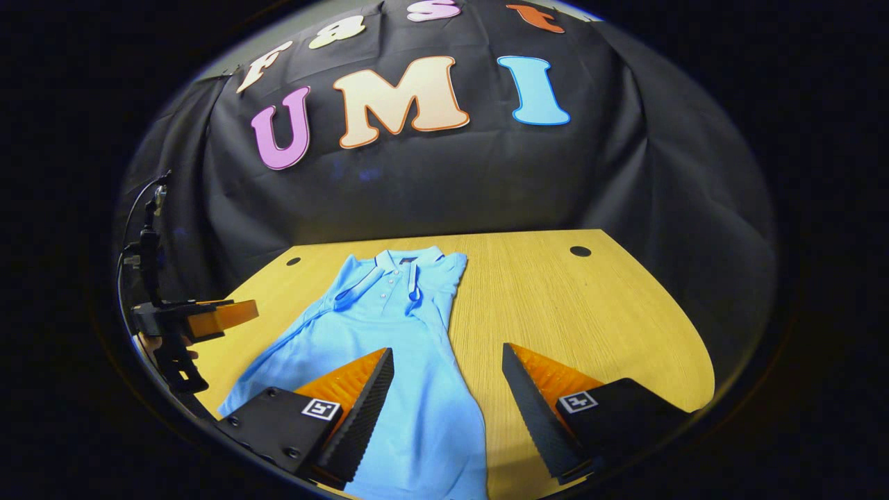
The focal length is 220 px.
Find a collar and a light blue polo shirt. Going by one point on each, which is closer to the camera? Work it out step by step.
Collar: pixel (427, 255), depth ≈ 54.3 cm
Light blue polo shirt: pixel (380, 310), depth ≈ 36.8 cm
Depths: 36.8 < 54.3
Closer: light blue polo shirt
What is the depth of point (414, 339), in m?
0.30
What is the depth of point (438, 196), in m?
0.60
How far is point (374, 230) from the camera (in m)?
0.67
